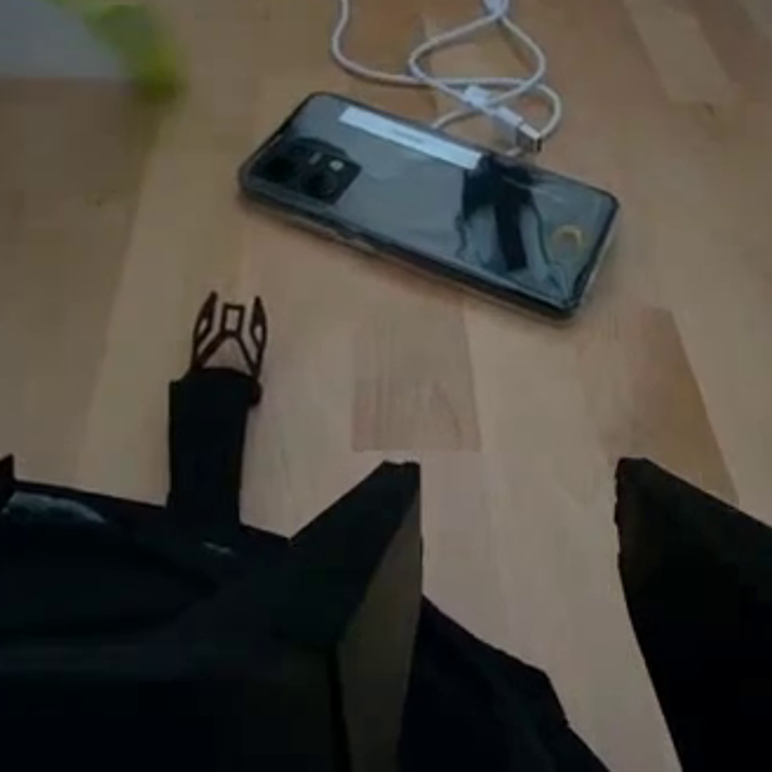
From the camera's point of view, which way should the gripper move to reach the buckle near (224, 350), right or left? left
After swapping the phone near (428, 174) with the buckle near (224, 350), is the buckle near (224, 350) on the left or right side of the phone near (428, 174), as seen by the camera? right
